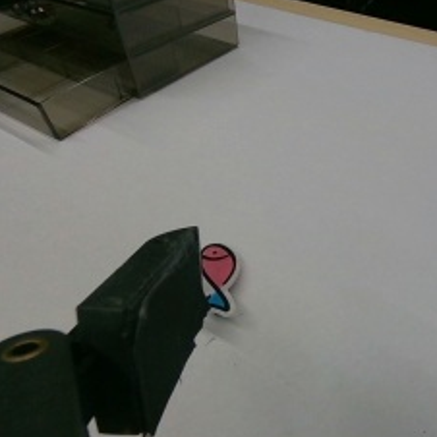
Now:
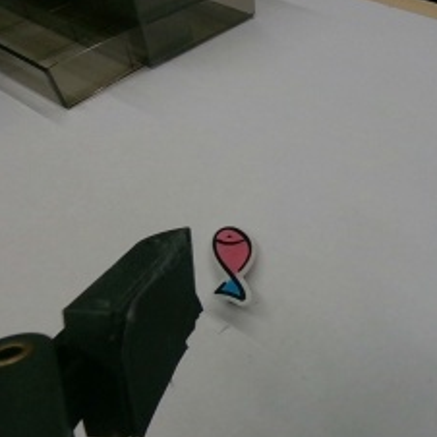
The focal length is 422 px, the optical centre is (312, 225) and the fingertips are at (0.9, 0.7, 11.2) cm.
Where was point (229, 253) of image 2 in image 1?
[213, 268]
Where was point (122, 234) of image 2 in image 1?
[112, 253]
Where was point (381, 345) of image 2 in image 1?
[364, 348]
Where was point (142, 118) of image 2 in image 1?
[131, 146]
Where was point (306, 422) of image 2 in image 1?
[290, 426]
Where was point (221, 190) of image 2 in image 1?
[207, 209]
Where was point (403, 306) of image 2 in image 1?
[385, 310]
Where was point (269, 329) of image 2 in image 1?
[254, 338]
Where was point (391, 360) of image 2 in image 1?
[373, 363]
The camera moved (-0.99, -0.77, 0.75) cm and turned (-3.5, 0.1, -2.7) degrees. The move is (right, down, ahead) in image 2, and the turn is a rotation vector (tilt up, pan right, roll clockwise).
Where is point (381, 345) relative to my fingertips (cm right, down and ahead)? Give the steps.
Match in image 1: (364, 348)
Lens distortion: small
Without the rotation = (364, 348) rotated by (3.5, -0.1, 2.7) degrees = (357, 323)
Parallax in x = 357 - 381 = -24 px
Pixels from centre = 357 - 312 = 45 px
Depth = (focal length * move right - pixels from centre * move ahead) / parallax = (422 * (-0.99) - 45 * 0.75) / (-24) = (-417.78 - 33.75) / (-24) = -451.53 / (-24) = 18.8 cm
Right of the camera = (x - centre x) * depth / focal length = (381 - 312) * 18.8 / 422 = 3.1 cm
Down from the camera = (y - centre y) * depth / focal length = (345 - 225) * 18.8 / 422 = 5.3 cm
From the fingertips = (right, down, depth) - fingertips = (3.1, 5.3, 18.8) - (0.9, 0.7, 11.2) = (2.2, 4.6, 7.6) cm
Would the fingertips close on that exact spot? no
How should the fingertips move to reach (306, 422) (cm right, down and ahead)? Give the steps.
Match in image 1: (290, 426)
Lens distortion: small
Without the rotation = (290, 426) rotated by (3.5, -0.1, 2.7) degrees = (281, 394)
Parallax in y = 394 - 422 = -28 px
Pixels from centre = 394 - 225 = 169 px
Depth = (focal length * move down - pixels from centre * move ahead) / parallax = (422 * (-0.77) - 169 * 0.75) / (-28) = (-324.94 - 126.75) / (-28) = -451.69 / (-28) = 16.1 cm
Right of the camera = (x - centre x) * depth / focal length = (306 - 312) * 16.1 / 422 = -0.2 cm
Down from the camera = (y - centre y) * depth / focal length = (422 - 225) * 16.1 / 422 = 7.5 cm
From the fingertips = (right, down, depth) - fingertips = (-0.2, 7.5, 16.1) - (0.9, 0.7, 11.2) = (-1.1, 6.8, 4.9) cm
Would the fingertips close on that exact spot? no
